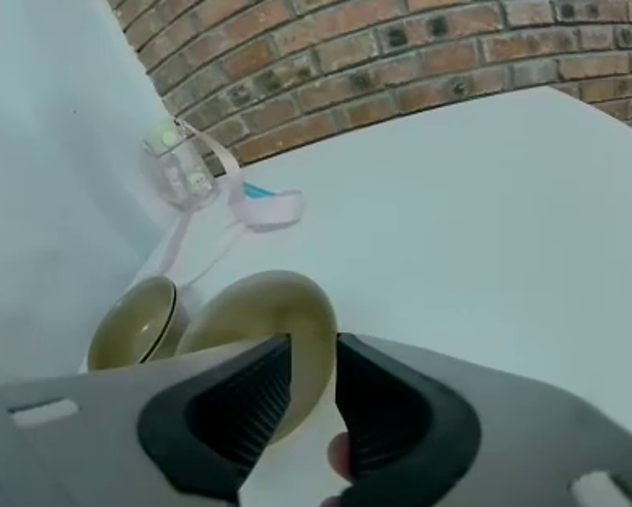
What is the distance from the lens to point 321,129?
0.463 meters

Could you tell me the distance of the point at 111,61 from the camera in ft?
1.053

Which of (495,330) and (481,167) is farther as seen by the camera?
(481,167)

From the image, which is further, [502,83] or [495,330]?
[502,83]

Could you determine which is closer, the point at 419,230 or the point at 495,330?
the point at 495,330

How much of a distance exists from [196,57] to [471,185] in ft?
1.762

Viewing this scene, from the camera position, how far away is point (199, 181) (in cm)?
42.4

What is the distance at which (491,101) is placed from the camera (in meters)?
0.345

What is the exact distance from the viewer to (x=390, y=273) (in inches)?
8.21

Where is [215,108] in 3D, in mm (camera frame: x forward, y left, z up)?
(447, 218, 306)

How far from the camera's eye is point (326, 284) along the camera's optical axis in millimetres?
226

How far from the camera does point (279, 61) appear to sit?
1.212ft

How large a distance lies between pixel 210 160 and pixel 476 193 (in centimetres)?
54.1

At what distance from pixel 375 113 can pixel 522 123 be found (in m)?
0.263

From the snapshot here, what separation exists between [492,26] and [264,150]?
52.5 centimetres

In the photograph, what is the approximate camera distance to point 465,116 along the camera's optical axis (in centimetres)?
34.3

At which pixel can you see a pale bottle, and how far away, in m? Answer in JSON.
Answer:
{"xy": [178, 170], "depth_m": 0.395}

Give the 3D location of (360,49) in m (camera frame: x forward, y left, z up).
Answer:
(0.341, -0.081, 0.356)
